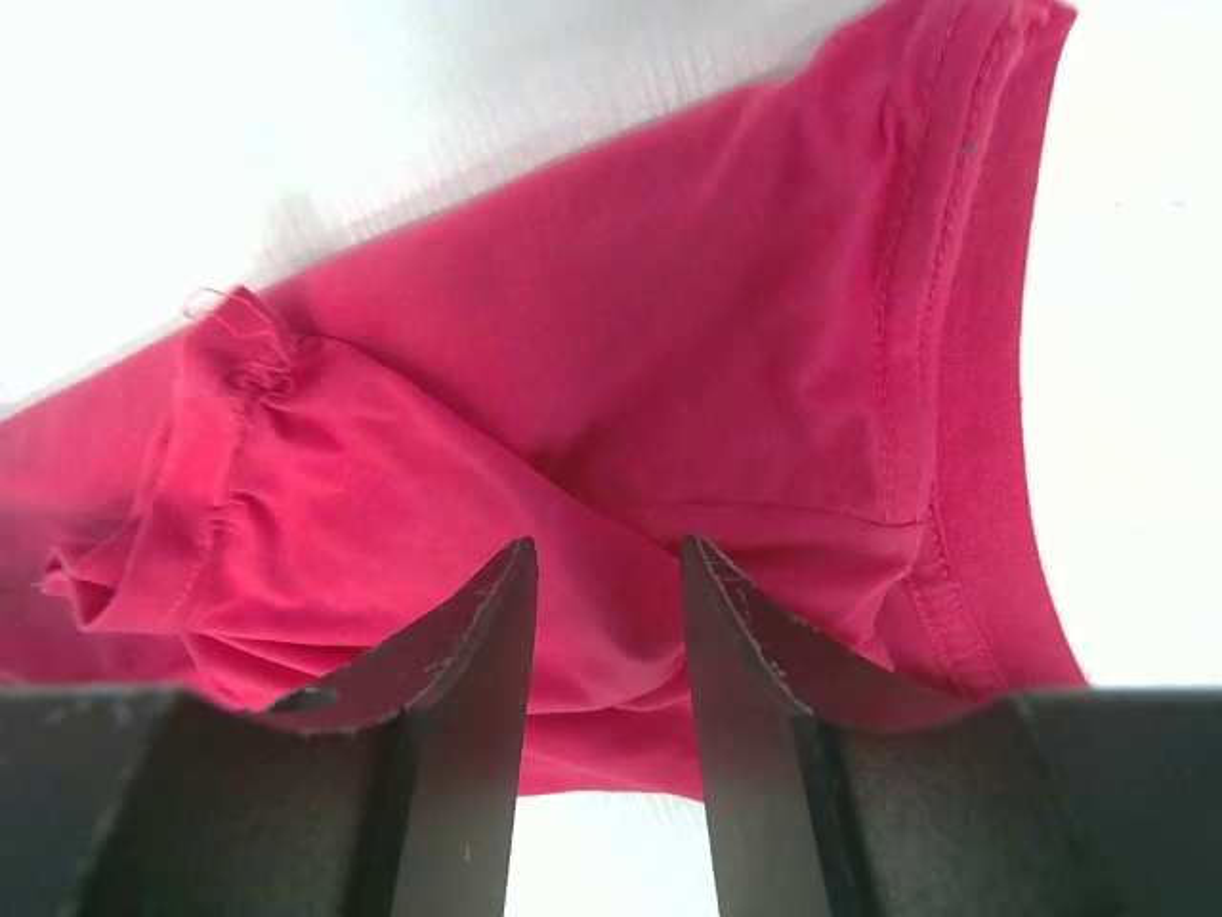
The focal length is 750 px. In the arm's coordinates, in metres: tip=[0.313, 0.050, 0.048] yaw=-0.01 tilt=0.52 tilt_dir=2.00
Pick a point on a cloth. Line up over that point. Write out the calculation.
Cloth: pixel (732, 325)
Spot straight below the gripper: (630, 507)
Offset right in the picture ≈ 0.021 m
Offset up in the picture ≈ 0.043 m
Picture right, in the arm's axes = (cos(yaw), sin(yaw)) = (cos(-0.01), sin(-0.01)) = (1.000, -0.010)
Picture up, in the arm's axes = (-sin(yaw), cos(yaw)) = (0.010, 1.000)
Move = offset right · picture right + offset up · picture up = 0.021 · (1.000, -0.010) + 0.043 · (0.010, 1.000) = (0.021, 0.043) m
Target = tip + move = (0.313, 0.050) + (0.021, 0.043) = (0.334, 0.093) m
Distance to move = √(0.021² + 0.043²) = 0.048 m
Lined up already (within 0.02 m)? 0.048 ≥ 0.02, so no
